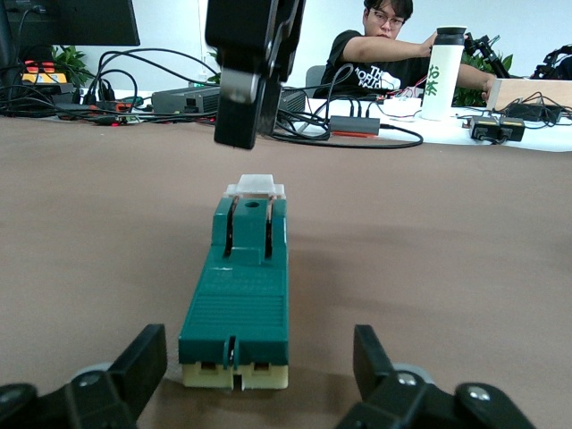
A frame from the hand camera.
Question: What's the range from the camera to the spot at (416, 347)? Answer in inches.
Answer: 6.8in from the camera.

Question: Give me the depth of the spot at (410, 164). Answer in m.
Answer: Approximately 0.471m.

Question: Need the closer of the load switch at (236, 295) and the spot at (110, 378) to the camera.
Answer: The spot at (110, 378).

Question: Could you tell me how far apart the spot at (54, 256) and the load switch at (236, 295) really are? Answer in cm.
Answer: It's about 16.2cm.

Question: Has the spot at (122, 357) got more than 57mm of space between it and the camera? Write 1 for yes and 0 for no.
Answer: 1

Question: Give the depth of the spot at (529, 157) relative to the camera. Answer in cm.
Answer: About 52.3cm.

